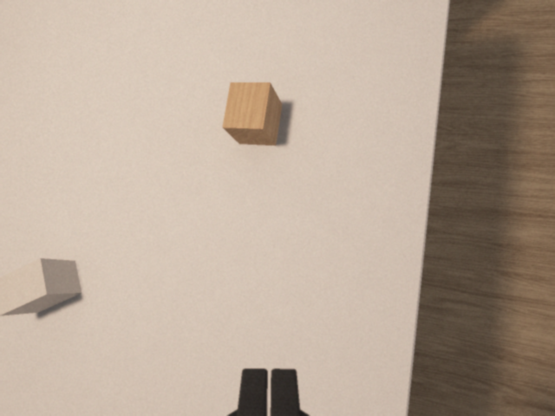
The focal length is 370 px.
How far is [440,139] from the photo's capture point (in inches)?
43.71

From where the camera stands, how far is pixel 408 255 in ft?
1.274

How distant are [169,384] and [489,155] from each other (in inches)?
40.96

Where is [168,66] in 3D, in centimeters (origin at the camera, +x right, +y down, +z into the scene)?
(-15.5, -20.2, 52.2)

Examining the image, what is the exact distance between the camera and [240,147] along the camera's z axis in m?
0.467

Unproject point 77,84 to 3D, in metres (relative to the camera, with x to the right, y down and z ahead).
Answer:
(-0.307, -0.189, 0.563)

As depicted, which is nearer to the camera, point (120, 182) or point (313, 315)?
point (313, 315)

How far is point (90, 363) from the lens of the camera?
46.5 centimetres

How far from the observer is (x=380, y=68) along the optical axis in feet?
1.433

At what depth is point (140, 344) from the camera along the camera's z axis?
0.451m

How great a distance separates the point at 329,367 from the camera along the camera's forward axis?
38.8cm

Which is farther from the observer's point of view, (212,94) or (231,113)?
(212,94)

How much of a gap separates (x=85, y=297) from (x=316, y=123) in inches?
14.83

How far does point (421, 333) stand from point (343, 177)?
0.785 metres

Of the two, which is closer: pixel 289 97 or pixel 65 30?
pixel 289 97

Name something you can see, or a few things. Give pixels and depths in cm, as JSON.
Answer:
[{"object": "block", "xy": [252, 113], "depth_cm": 41.1}]

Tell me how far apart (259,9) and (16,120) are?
0.422 m

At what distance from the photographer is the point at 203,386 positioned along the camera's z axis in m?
0.420
